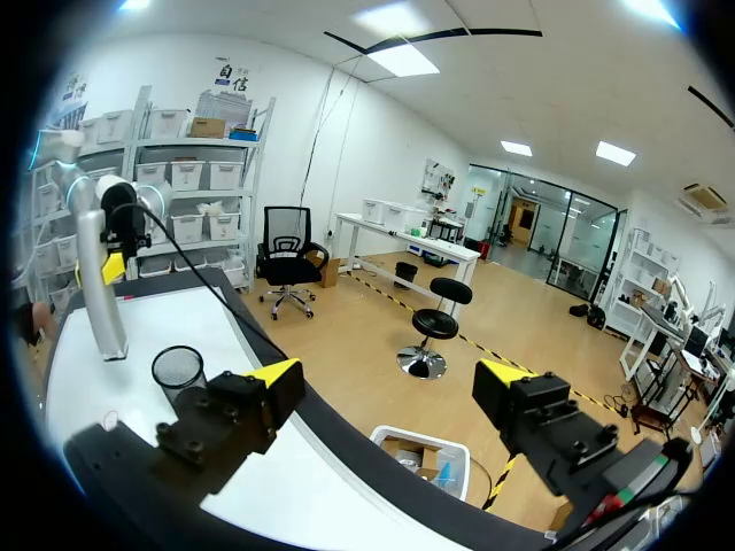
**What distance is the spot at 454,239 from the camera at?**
about 4.22 meters

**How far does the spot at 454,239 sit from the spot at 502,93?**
about 2.67 meters

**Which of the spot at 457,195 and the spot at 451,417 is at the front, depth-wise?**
the spot at 451,417

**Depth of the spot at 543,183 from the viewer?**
about 4.55 meters

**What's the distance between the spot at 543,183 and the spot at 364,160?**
about 4.40 meters

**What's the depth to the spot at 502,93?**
about 2.11 meters

